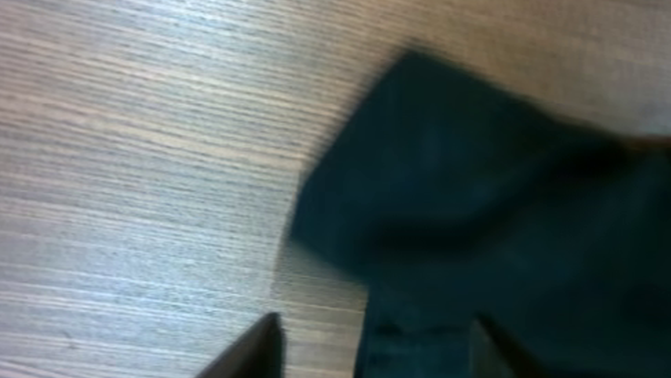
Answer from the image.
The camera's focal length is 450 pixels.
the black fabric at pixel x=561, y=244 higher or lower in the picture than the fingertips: higher
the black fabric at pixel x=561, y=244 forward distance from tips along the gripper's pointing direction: 9.0 centimetres
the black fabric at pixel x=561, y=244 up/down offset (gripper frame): 4.0 centimetres down
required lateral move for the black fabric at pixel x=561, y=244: right
